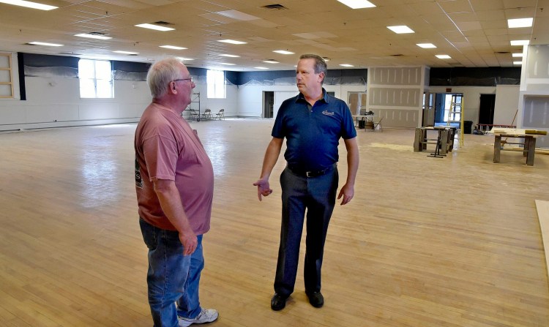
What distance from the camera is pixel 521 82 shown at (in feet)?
38.3

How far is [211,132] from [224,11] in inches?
316

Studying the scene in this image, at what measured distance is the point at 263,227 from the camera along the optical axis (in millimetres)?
4352

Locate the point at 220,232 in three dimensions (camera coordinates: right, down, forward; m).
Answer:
(-0.54, 0.69, 4.19)

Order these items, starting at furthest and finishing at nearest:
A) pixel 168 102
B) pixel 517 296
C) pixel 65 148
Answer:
pixel 65 148
pixel 517 296
pixel 168 102

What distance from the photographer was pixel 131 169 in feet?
25.8

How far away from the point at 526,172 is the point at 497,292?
6204mm

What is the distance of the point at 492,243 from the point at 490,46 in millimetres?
10583

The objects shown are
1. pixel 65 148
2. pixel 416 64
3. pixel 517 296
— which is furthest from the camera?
pixel 416 64

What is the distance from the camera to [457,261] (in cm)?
351

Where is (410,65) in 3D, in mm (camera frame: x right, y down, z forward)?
(6425, -4641, 19688)

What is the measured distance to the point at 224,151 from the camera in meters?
10.4

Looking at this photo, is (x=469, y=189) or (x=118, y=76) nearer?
(x=469, y=189)

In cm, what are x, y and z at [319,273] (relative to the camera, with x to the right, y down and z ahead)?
(30, 73, 273)

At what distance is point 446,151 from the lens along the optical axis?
10.7m

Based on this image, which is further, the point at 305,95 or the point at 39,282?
the point at 39,282

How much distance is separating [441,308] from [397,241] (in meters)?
1.31

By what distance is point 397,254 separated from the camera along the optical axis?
3641 millimetres

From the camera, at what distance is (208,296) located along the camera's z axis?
2.80 meters

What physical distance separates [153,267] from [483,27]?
9852 millimetres

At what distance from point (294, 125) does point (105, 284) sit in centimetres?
179

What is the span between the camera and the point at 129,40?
41.5 feet

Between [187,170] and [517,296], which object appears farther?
[517,296]
